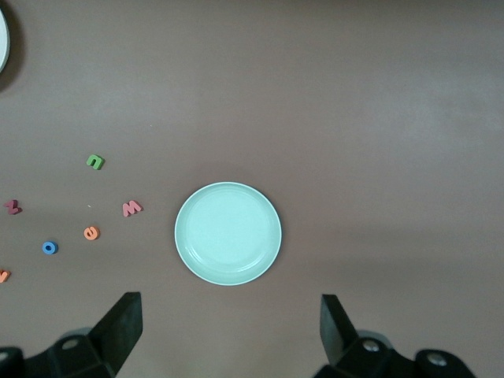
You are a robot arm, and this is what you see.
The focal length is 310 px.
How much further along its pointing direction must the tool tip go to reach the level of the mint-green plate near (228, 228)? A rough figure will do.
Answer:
16 inches
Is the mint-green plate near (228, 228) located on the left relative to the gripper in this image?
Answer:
yes
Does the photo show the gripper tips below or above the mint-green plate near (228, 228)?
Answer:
below
